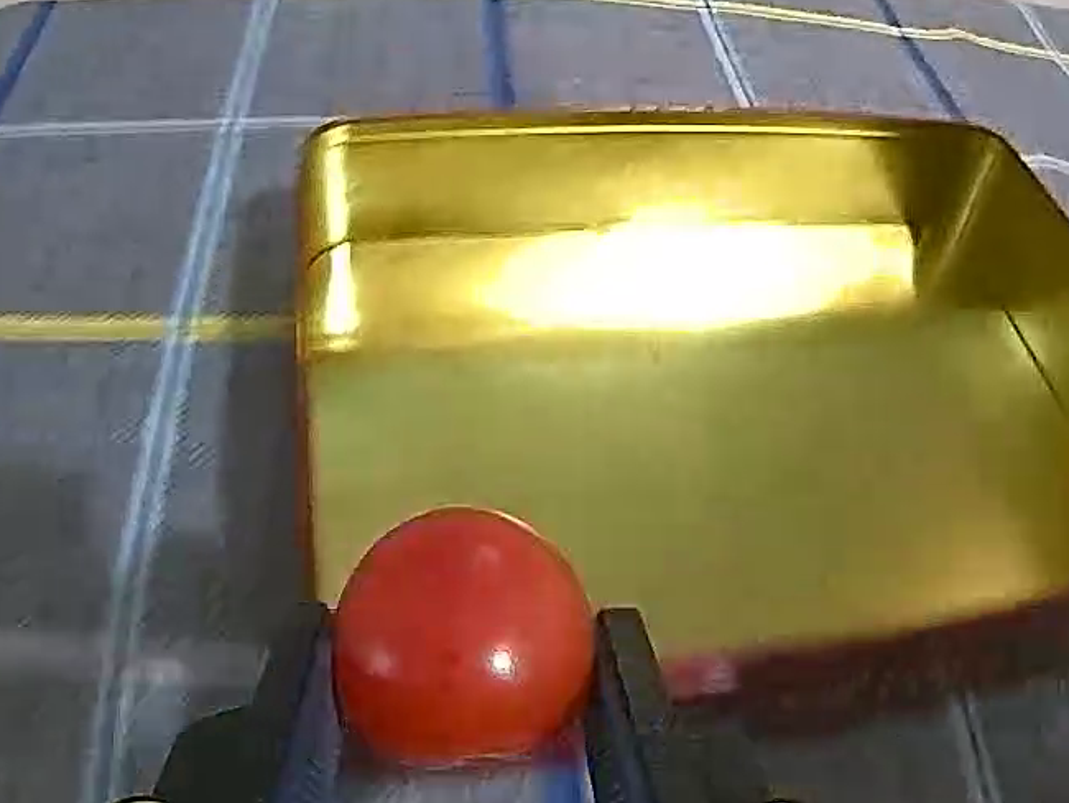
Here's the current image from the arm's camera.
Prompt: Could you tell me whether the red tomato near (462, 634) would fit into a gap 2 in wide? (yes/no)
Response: Yes.

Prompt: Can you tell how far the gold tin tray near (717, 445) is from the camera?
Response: 0.274 m.

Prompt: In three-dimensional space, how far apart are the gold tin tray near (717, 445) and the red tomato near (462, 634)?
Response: 0.185 m.

